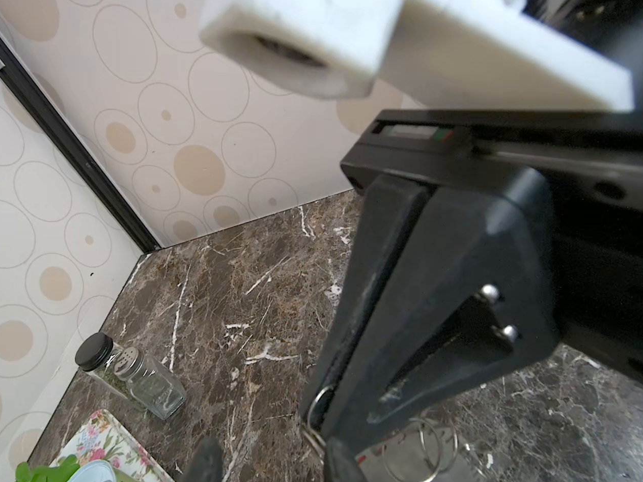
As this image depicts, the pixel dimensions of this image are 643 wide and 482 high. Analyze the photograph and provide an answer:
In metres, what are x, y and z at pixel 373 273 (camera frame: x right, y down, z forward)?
(0.015, 0.009, 0.106)

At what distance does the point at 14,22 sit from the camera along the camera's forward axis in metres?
0.50

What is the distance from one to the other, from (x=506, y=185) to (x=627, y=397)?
11.28 inches

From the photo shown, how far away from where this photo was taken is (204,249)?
62.3cm

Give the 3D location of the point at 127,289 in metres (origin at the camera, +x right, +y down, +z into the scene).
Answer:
(-0.387, 0.091, 0.623)

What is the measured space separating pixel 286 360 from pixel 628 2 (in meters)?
0.36

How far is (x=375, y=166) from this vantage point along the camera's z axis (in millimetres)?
122

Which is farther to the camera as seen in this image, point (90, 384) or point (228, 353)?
point (90, 384)

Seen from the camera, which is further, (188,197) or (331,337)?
(188,197)

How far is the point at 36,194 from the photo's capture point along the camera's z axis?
0.54 meters

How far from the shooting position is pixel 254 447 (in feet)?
1.07

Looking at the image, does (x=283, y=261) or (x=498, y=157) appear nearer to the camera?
(x=498, y=157)

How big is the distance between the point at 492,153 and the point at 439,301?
0.141 feet

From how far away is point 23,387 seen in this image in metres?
0.45

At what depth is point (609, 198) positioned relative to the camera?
0.287 ft

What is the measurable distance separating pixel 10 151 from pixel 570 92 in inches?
28.61

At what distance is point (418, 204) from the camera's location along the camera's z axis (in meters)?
0.10
